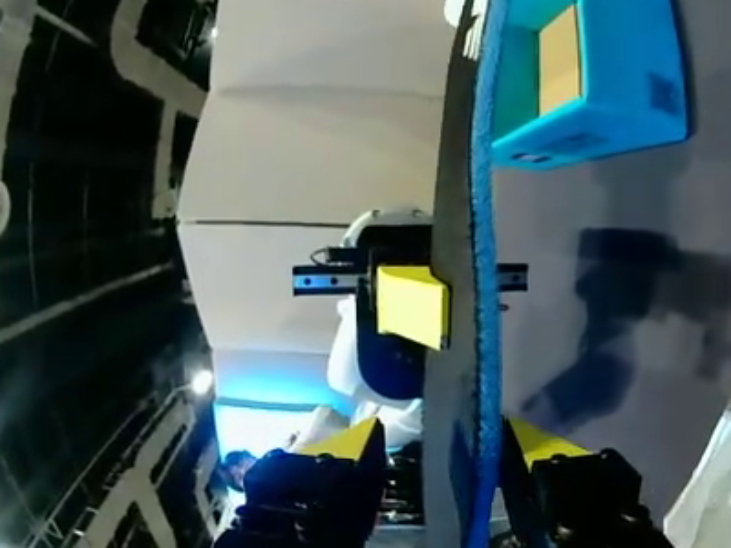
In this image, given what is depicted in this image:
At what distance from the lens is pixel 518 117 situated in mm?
618

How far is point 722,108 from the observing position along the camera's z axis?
0.219m

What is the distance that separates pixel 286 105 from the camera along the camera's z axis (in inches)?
66.38

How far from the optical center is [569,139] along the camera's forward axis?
0.387m

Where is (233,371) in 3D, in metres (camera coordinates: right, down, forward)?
(-0.765, 0.537, 2.043)

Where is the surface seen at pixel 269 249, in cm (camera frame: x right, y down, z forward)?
(-42.5, -10.7, 165.9)

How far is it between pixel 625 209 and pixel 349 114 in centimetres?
151.2

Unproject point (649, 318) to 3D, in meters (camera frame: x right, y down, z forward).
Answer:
(0.313, 0.051, 0.342)

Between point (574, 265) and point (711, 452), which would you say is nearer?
point (711, 452)

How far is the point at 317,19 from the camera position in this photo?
153.3 cm

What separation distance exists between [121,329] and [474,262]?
5.364m

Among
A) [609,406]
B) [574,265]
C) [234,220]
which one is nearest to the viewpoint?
[609,406]

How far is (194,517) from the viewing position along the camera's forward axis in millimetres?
5137

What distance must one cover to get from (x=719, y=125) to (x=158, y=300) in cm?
591.0

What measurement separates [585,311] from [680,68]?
35.4cm

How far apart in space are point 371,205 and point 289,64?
824 millimetres

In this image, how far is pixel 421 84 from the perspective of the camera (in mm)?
1697

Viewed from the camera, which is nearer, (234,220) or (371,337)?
(371,337)

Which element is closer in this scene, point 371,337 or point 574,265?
point 371,337

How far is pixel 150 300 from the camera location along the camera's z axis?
192.19 inches

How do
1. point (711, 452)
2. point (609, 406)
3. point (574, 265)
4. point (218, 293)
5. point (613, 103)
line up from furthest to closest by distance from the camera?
point (218, 293), point (574, 265), point (609, 406), point (613, 103), point (711, 452)

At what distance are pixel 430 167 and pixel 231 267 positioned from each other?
1.013m

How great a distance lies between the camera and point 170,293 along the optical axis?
5.301 meters
